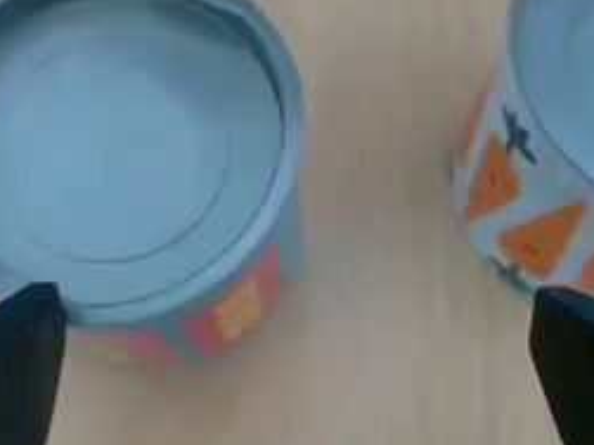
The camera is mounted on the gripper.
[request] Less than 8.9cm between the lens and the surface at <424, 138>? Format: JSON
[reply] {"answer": false}
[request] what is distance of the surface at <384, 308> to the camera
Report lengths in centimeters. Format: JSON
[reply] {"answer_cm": 16.7}
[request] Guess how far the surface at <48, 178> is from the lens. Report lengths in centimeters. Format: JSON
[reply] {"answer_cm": 11.6}
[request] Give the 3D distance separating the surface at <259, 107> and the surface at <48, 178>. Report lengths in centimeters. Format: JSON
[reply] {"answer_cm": 3.5}
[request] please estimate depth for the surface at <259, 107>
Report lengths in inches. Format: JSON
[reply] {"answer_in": 4.7}
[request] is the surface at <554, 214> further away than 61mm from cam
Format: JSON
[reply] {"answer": true}
